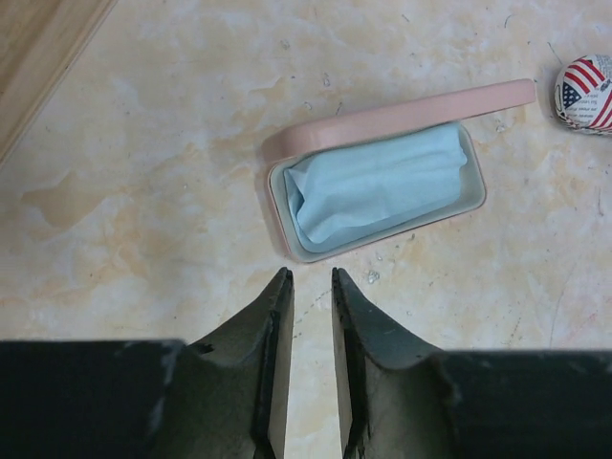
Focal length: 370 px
In camera coordinates, point (x=523, y=46) has a depth of 0.33 metres.
Measured from the camera, point (x=393, y=113) is 0.19 metres away.
From the viewpoint of this photo, point (x=128, y=171) is 0.23 metres away.
From the viewpoint of this photo, point (x=291, y=425) is 0.24 metres away.
In camera coordinates, point (x=93, y=216) has a depth of 0.22 metres.
Point (x=47, y=57) lies at roughly 0.20 metres from the camera.
The camera sees point (x=308, y=220) at a depth of 0.25 metres.
